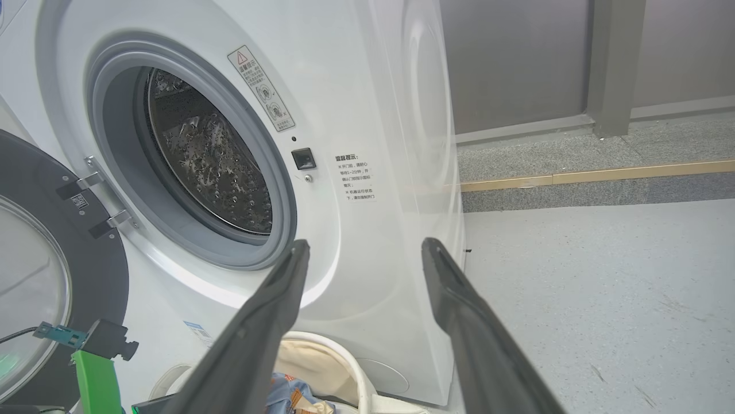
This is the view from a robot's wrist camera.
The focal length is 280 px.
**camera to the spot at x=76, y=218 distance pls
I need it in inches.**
about 16.6 in

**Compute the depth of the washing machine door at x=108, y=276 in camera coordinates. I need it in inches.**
about 17.9 in

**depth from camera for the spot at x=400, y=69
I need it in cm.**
about 28.1 cm

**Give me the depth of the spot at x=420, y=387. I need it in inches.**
about 17.0 in

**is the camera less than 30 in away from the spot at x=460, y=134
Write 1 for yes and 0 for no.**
0

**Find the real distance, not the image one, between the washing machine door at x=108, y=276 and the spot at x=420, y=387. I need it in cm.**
about 53.8 cm

